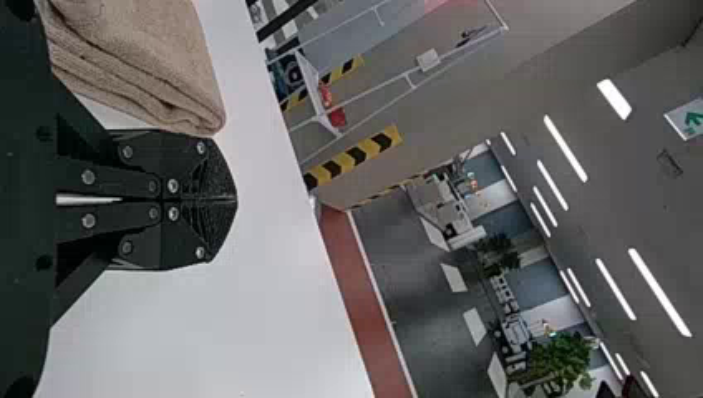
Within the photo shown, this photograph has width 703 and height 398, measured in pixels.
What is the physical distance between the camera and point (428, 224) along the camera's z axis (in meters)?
7.334

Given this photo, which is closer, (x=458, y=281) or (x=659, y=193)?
(x=659, y=193)

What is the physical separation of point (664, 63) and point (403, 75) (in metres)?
2.213

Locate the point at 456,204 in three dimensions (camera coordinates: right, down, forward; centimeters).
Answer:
(252.0, 18.6, 909.0)

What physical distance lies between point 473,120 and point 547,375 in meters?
7.003

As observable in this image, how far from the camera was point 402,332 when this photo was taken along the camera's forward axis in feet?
10.807

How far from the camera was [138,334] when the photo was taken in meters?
0.242

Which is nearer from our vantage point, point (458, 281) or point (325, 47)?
point (325, 47)

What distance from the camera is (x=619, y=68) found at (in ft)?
8.017

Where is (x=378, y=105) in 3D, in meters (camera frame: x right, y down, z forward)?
(0.142, -0.596, 2.330)

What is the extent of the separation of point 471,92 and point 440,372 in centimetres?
293.7

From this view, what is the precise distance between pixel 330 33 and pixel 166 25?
99.69 inches

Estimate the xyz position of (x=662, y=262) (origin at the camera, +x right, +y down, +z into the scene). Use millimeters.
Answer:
(3795, 813, 4430)

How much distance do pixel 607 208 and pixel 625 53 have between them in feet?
12.670

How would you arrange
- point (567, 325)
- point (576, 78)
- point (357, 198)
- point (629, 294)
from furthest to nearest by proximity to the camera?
point (567, 325) > point (629, 294) > point (357, 198) > point (576, 78)

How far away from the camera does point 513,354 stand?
814.1cm

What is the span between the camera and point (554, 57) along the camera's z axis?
2.058m

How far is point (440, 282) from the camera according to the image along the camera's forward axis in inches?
228.02

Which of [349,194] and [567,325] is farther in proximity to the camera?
[567,325]

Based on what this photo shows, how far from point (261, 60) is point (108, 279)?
1.665ft

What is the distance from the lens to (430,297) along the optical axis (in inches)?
187.81

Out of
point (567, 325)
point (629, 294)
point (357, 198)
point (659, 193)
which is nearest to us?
point (357, 198)

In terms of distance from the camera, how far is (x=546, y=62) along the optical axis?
2.079 metres
